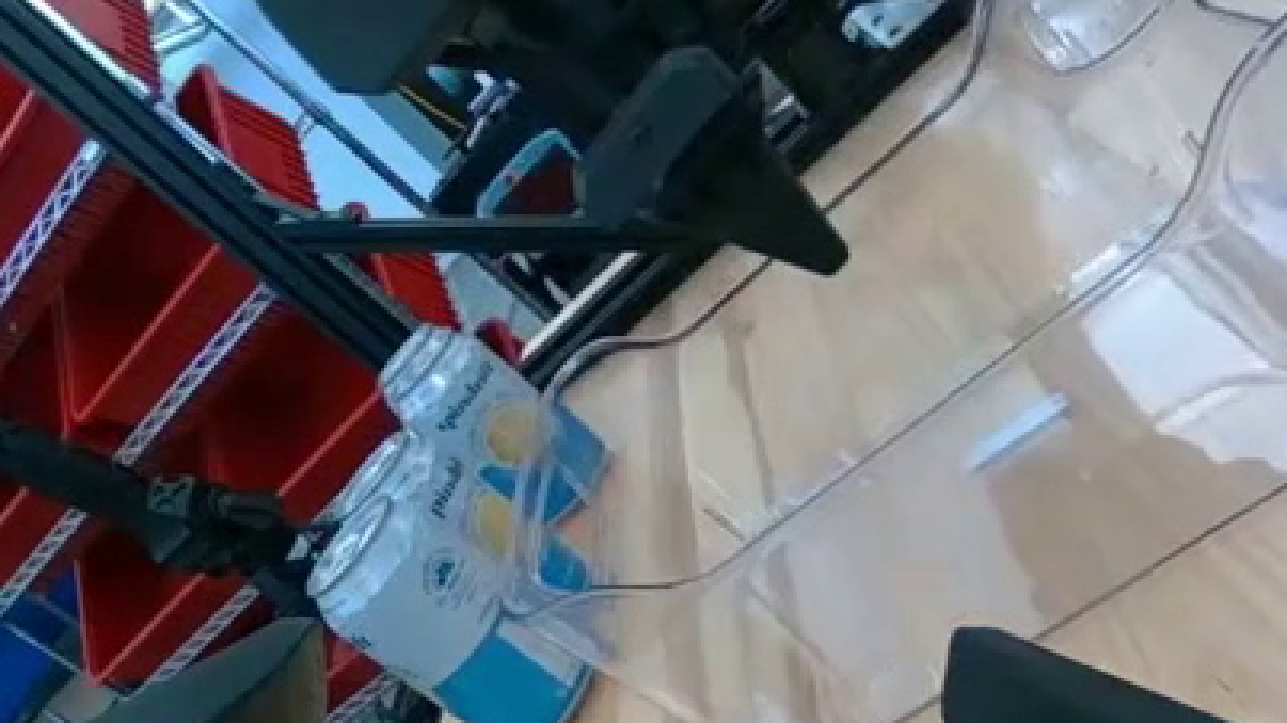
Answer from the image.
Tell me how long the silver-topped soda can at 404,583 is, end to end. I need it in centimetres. Roughly 12.8 centimetres at its longest.
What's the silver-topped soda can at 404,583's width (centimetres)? 6.2 centimetres, roughly.
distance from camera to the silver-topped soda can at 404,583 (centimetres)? About 42.5 centimetres.
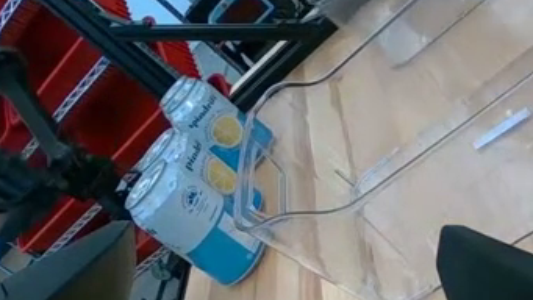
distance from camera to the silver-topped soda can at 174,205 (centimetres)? About 42.5 centimetres.
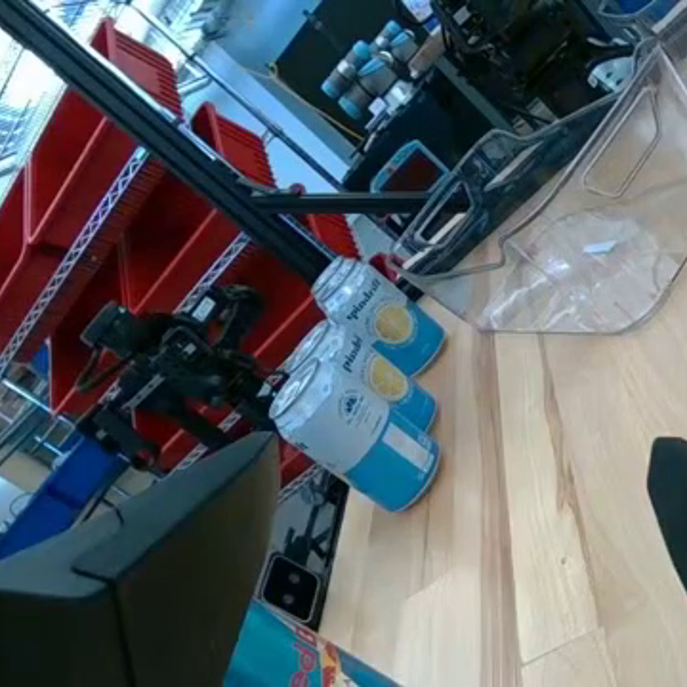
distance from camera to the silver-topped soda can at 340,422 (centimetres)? About 42.8 centimetres.
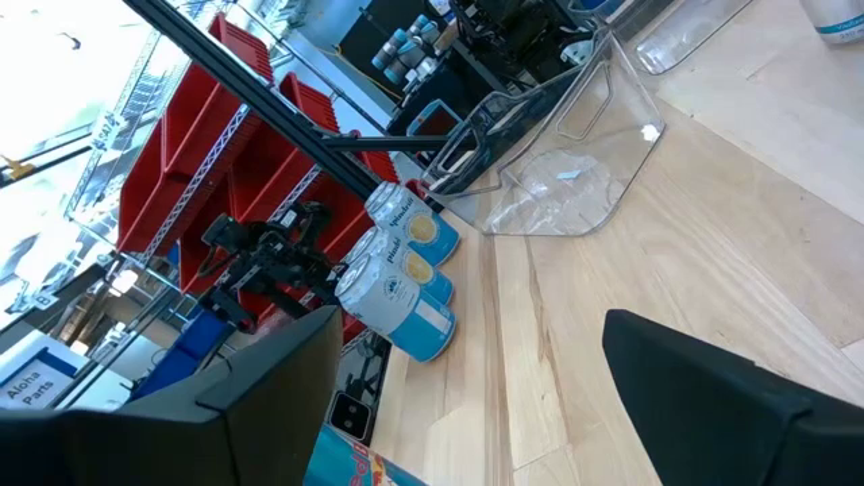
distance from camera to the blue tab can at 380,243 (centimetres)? About 48.6 centimetres.
